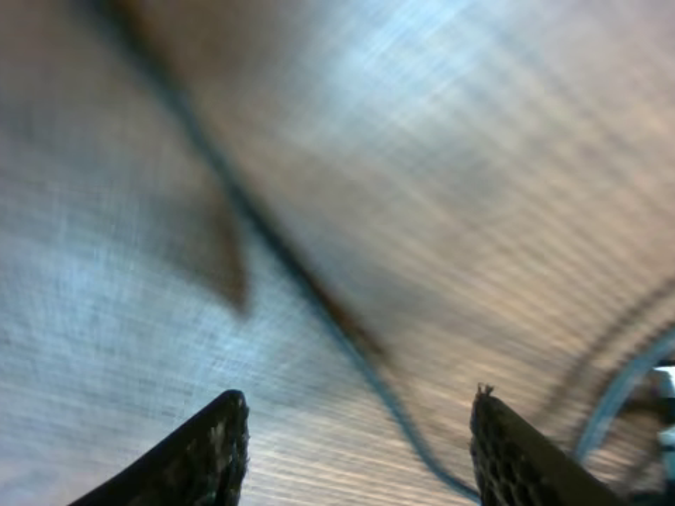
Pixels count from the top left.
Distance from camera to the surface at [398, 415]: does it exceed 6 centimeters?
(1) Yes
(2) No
(1) Yes
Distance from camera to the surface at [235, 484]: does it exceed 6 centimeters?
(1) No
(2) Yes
(2) Yes
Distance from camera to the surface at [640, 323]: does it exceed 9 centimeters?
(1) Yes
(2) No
(1) Yes
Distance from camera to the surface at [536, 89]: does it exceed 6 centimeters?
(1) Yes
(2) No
(1) Yes
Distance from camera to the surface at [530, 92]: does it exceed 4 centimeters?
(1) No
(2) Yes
(2) Yes
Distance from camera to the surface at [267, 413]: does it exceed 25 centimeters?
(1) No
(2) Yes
(1) No
